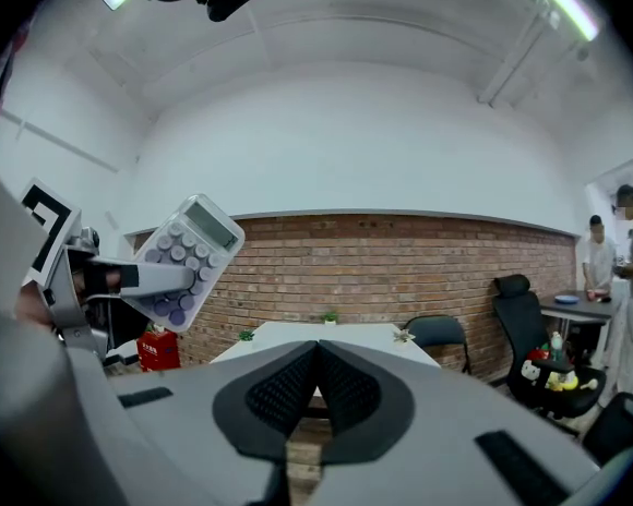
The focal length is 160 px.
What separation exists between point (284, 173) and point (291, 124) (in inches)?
16.14

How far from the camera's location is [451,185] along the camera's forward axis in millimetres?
841

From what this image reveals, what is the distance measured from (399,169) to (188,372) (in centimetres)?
115.3

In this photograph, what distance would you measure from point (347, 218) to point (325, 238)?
0.187 m

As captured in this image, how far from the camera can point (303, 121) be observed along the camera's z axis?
0.977 m

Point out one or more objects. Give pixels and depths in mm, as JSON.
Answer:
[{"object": "calculator", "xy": [183, 258], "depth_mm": 150}, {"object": "table", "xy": [324, 333], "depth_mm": 810}]

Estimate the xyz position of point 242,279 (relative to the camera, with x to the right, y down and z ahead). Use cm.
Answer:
(-49.9, 17.9, 105.3)

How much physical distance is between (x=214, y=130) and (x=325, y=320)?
159.2 centimetres

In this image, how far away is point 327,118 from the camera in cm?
96.7

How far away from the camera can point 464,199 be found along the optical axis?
822 millimetres

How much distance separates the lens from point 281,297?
1.010 m

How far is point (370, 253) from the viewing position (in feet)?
3.225

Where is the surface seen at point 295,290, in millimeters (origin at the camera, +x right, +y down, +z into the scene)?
(-133, 235, 1005)

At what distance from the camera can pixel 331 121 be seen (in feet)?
3.155

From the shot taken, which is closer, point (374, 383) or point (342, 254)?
point (374, 383)

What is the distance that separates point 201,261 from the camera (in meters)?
0.164

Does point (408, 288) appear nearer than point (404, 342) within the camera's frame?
No
